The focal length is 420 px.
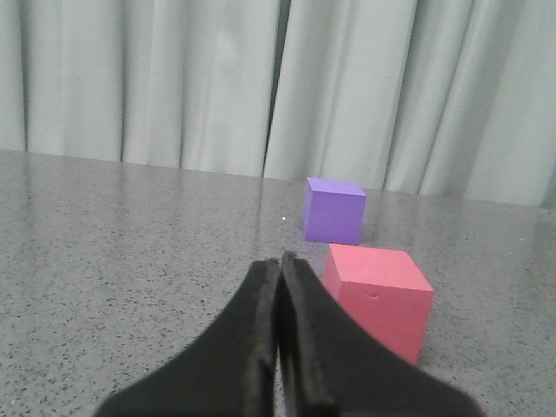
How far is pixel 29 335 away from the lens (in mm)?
274

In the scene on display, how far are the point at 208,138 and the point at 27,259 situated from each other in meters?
0.388

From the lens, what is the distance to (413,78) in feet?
2.323

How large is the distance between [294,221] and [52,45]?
0.475m

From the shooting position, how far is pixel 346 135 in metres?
0.724

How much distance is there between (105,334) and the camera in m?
0.284

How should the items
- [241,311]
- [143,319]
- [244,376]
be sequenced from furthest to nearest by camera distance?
[143,319], [241,311], [244,376]

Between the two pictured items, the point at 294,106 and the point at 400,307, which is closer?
the point at 400,307

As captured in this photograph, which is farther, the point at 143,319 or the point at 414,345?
the point at 143,319

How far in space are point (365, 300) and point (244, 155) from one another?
1.610 ft

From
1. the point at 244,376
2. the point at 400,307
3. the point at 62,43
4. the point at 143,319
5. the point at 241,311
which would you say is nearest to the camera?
the point at 244,376

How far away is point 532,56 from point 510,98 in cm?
7.3

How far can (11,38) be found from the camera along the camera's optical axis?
64.9 cm

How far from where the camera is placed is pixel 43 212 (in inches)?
18.76

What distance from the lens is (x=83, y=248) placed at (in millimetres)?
402

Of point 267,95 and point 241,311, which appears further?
point 267,95

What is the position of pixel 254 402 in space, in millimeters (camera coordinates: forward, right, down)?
(61, -4, 30)

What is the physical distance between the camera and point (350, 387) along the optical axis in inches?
2.44

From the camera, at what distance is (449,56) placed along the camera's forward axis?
687 mm

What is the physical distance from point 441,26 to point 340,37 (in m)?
0.159

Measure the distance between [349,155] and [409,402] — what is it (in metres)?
0.689

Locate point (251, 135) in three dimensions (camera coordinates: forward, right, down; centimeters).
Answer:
(71.8, -4.6, -9.0)

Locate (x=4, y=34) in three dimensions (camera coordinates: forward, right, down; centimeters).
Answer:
(64.3, -41.1, -23.2)
